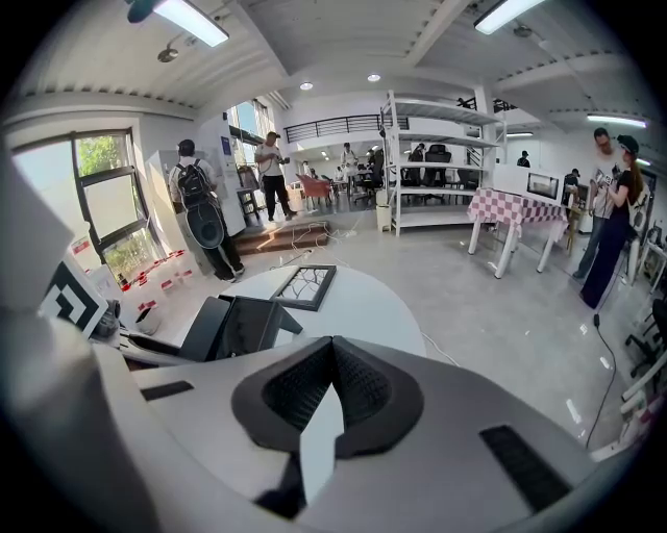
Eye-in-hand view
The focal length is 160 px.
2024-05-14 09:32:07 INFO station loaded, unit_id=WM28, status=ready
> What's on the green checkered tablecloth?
The checkered cloth is pink and white, not green; a white box-like object with a dark screen is on it.
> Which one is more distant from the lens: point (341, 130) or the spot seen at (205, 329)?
point (341, 130)
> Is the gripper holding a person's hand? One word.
No
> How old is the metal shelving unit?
I can't tell its age from a photo.
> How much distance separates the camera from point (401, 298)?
4.0 ft
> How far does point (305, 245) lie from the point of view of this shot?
7.4 ft
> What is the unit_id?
WM28
